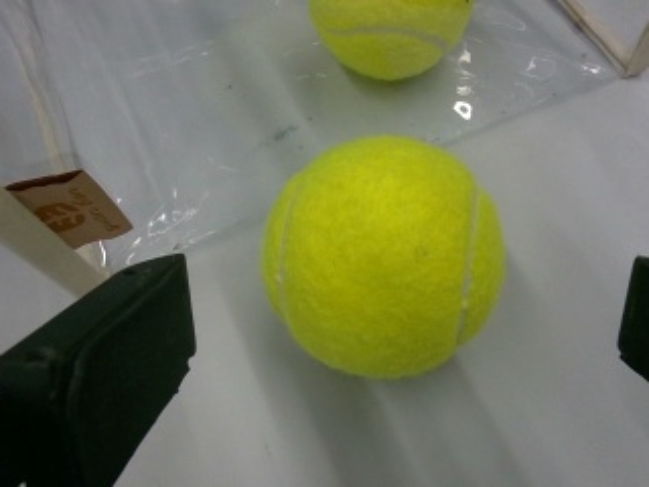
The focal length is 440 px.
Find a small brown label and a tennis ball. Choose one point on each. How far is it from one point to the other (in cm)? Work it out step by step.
Small brown label: at (65, 197), depth ≈ 11.4 cm
Tennis ball: at (382, 252), depth ≈ 9.4 cm
Gap in the image plane ≈ 8.3 cm
Depth gap = 11.4 - 9.4 = 2.0 cm
Straight-line distance = √(gap in the image plane² + depth gap²) = √(8.3² + 2.0²) = 8.5 cm
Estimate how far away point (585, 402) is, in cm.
14.1
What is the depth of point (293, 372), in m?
0.146
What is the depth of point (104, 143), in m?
0.185
